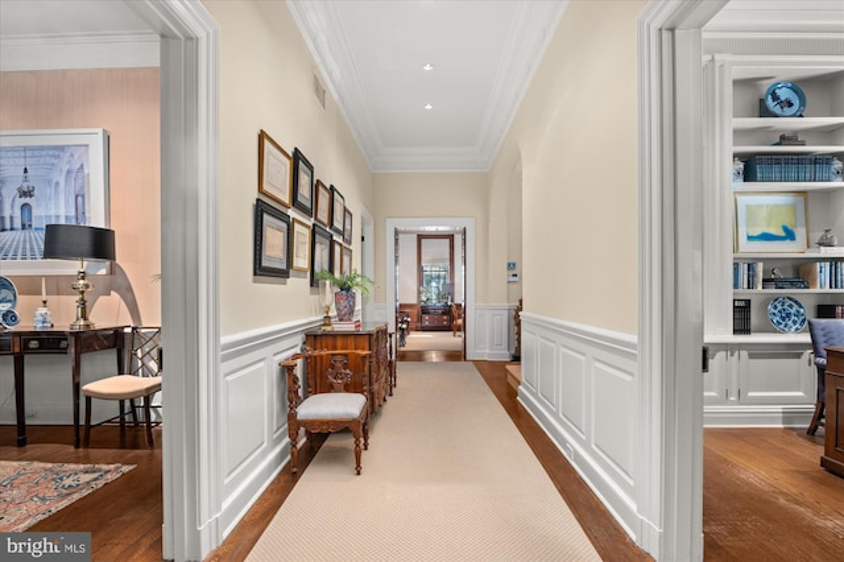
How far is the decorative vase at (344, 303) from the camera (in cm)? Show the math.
Endpoints: (344, 288), (344, 321)
Physical span ≈ 30.1 cm
Apparent span = 321 − 288 = 33 px
Focal length ≈ 410 px
Distance from the camera = focal length × physical span ÷ apparent span = 410 × 30.1 ÷ 33 = 374.0 cm
